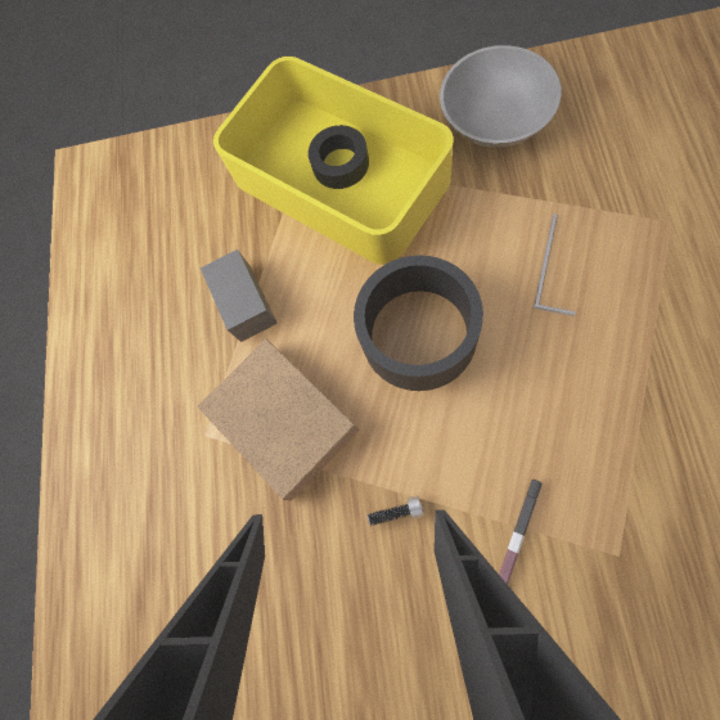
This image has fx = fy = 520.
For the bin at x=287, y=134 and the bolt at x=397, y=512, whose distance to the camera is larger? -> The bin
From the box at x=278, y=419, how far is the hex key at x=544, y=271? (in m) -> 0.239 meters
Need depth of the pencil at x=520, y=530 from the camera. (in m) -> 0.360 meters
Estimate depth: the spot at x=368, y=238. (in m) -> 0.398 meters
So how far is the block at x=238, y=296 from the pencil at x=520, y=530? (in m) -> 0.273 meters
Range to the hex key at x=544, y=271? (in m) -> 0.412 meters
